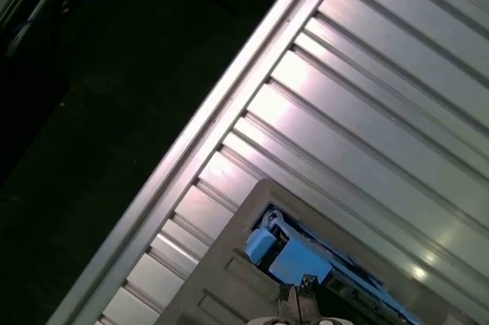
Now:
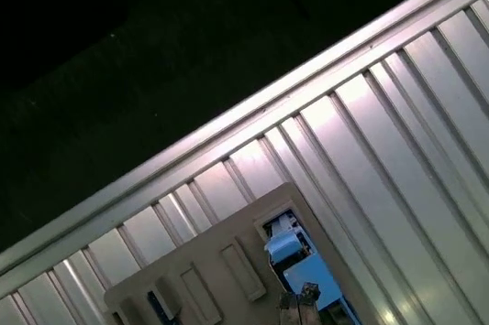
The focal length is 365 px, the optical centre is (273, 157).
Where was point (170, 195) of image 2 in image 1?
[159, 235]
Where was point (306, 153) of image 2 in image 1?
[269, 145]
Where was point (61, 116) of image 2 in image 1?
[45, 199]
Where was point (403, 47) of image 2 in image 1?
[317, 9]
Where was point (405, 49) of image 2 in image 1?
[321, 11]
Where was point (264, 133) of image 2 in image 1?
[222, 142]
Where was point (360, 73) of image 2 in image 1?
[287, 50]
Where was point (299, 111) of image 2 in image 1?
[246, 108]
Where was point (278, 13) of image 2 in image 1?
[208, 20]
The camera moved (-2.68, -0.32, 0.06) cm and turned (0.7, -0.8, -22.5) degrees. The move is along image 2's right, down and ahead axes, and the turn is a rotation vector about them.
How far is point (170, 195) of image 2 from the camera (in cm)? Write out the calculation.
In image 1: (159, 235)
Lens distortion: small
With the camera's turn undone = (159, 235) rotated by (-0.7, 0.8, 22.5) degrees = (142, 191)
Disparity in x = 142 - 170 = -28 px
Pixels from centre = 142 - 273 = -131 px
Depth = (focal length × move right - pixels from centre × move ahead) / disparity = (365 × (-2.68) - (-131) × 0.06) / (-28) = (-978.2 - (-7.86)) / (-28) = -970.34 / (-28) = 34.7 cm
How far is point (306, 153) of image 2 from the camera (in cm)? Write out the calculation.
In image 1: (269, 145)
Lens distortion: small
With the camera's turn undone = (269, 145) rotated by (-0.7, 0.8, 22.5) degrees = (278, 150)
Disparity in x = 278 - 306 = -28 px
Pixels from centre = 278 - 273 = 5 px
Depth = (focal length × move right - pixels from centre × move ahead) / disparity = (365 × (-2.68) - 5 × 0.06) / (-28) = (-978.2 - 0.3) / (-28) = -978.5 / (-28) = 34.9 cm
